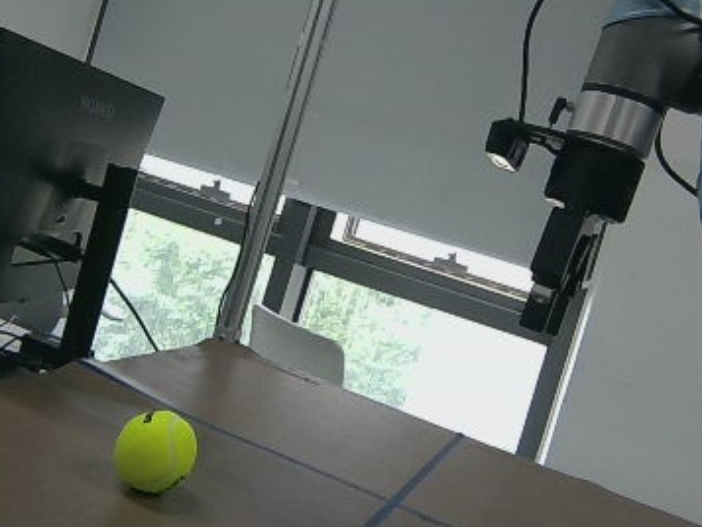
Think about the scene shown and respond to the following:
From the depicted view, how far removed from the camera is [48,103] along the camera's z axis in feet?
3.47

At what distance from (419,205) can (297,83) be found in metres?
1.34

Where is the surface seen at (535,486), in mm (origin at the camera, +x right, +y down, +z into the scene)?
(229, 275, 1166)

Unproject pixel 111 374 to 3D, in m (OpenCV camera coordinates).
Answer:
(-0.279, 0.129, 1.066)

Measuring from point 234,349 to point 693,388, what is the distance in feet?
4.58

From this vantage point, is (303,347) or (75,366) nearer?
(75,366)

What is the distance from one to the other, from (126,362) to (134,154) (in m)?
0.38

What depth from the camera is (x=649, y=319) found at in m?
2.35

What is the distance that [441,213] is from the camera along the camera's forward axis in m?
2.67

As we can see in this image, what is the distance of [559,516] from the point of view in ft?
3.53

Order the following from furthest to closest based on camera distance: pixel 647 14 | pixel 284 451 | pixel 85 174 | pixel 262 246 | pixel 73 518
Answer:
pixel 262 246
pixel 85 174
pixel 284 451
pixel 647 14
pixel 73 518

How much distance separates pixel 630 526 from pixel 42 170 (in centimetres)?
82.4

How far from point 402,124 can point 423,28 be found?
0.957 ft

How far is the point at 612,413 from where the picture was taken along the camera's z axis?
2.37 metres

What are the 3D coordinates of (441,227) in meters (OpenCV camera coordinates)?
(0.264, -0.107, 2.676)

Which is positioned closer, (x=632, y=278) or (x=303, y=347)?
(x=303, y=347)

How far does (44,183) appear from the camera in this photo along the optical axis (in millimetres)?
1114

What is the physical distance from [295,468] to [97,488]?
0.824 feet

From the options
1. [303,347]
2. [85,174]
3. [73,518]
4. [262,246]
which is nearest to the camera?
[73,518]

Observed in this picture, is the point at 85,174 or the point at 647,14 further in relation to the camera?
the point at 85,174

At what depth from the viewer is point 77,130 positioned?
1.16 meters

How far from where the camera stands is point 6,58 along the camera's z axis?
3.071 ft

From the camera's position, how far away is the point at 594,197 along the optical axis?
2.519ft
